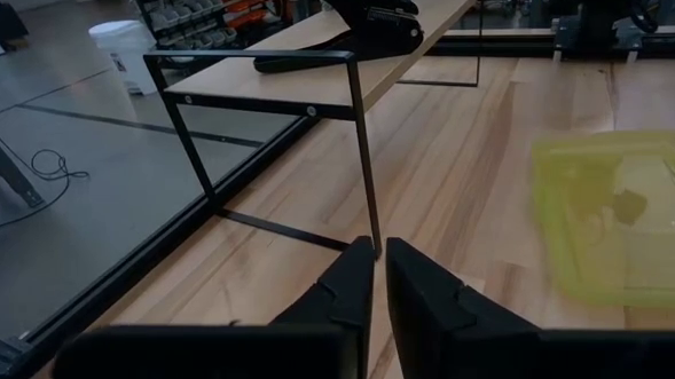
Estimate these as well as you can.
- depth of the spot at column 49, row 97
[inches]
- 125.7 in
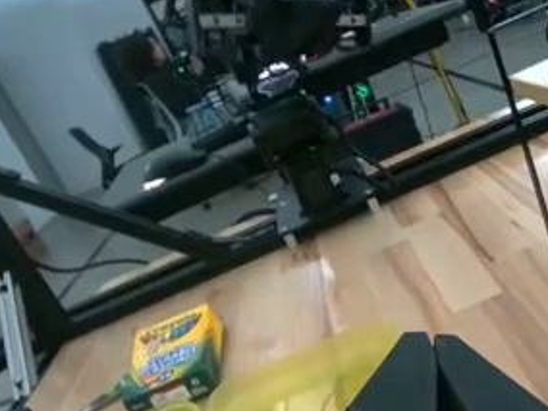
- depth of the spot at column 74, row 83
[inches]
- 206.5 in
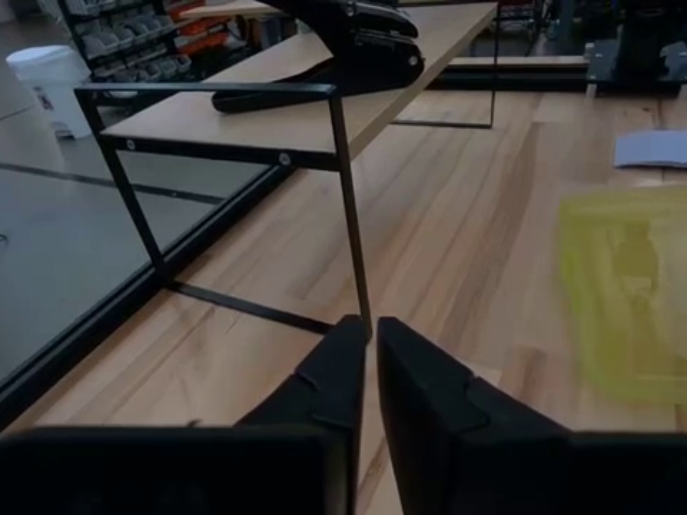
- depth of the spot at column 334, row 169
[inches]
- 10.0 in
